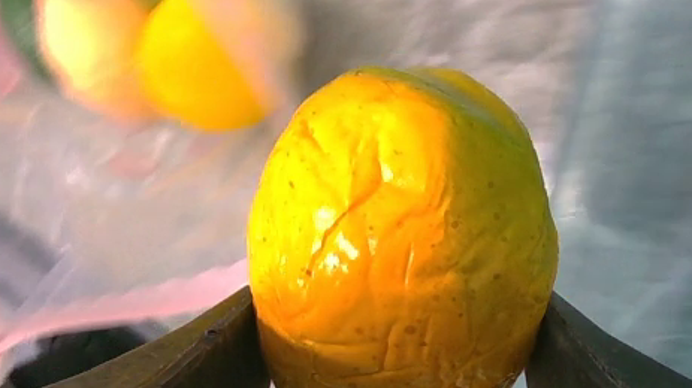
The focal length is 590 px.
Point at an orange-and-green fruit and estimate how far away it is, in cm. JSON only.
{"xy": [402, 235], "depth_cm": 9.2}
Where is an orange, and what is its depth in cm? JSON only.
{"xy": [207, 36], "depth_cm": 25.4}
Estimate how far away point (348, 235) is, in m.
0.093
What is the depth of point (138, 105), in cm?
31.0
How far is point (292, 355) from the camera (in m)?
0.105
